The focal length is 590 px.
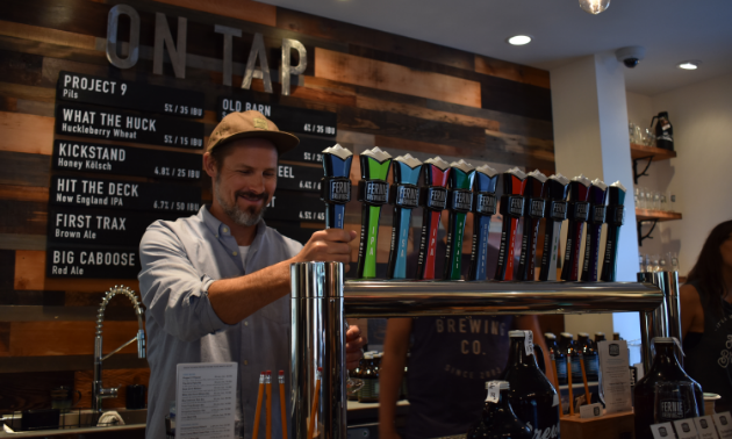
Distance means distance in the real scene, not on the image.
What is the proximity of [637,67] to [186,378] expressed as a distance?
440cm

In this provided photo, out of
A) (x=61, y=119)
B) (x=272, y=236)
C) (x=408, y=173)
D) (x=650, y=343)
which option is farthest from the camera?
(x=61, y=119)

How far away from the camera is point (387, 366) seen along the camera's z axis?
6.97 feet

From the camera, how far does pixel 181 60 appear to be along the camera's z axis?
9.67 feet

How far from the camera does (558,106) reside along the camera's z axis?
4.33 m

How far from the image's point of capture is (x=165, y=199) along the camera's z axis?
285 centimetres

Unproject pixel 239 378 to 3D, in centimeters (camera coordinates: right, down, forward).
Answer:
(-41, 51, 190)

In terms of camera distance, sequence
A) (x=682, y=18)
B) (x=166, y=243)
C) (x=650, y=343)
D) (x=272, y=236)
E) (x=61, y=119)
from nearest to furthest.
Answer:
(x=650, y=343), (x=166, y=243), (x=272, y=236), (x=61, y=119), (x=682, y=18)

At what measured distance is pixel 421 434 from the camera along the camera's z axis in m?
2.01

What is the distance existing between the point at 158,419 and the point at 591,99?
3.47m

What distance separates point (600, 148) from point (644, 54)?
76 cm

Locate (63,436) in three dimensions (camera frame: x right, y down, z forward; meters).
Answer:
(-1.08, 0.77, 2.10)

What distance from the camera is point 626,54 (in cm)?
402

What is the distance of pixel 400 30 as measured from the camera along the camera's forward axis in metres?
3.68

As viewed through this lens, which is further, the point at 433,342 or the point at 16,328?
the point at 16,328

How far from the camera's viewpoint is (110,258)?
8.81 ft

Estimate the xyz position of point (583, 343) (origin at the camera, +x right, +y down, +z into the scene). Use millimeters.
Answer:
(1165, 662, 3160)

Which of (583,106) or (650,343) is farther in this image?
(583,106)

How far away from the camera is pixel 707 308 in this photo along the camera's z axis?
2383 millimetres

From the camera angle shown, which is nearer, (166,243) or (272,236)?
(166,243)

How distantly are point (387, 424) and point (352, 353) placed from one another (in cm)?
45

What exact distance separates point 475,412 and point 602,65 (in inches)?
118

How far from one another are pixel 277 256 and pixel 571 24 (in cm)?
250
